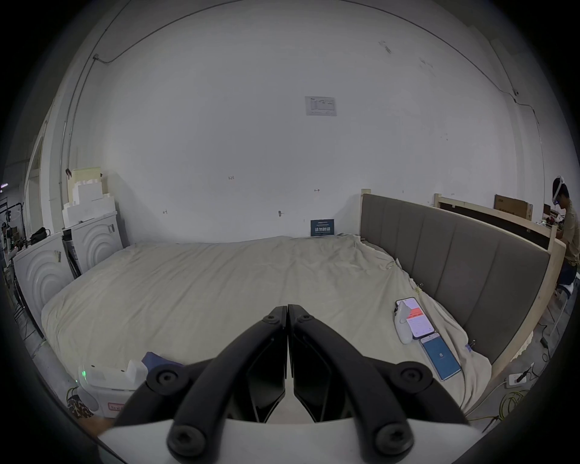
Estimate the camera's range to the spot at (161, 200). -> 117.3 cm
Give the depth of the spot at (407, 184) relative to the camera. -> 117.9 cm
Depth of the spot at (254, 115) from the viewer? -> 102.6 cm
What distance is the spot at (398, 152) from the camera at? -> 110.4 cm
Is the spot at (343, 185) more distant from the camera than 160 cm? -> no
